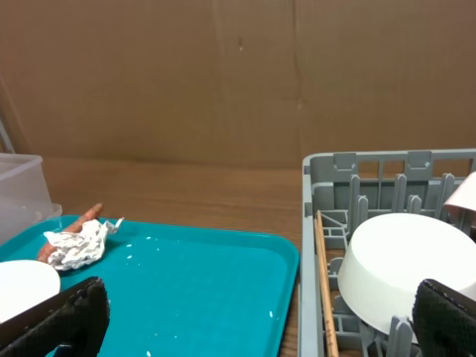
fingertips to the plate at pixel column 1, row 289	0.419m
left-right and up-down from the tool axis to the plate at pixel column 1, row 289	0.302m to the left, 0.201m down
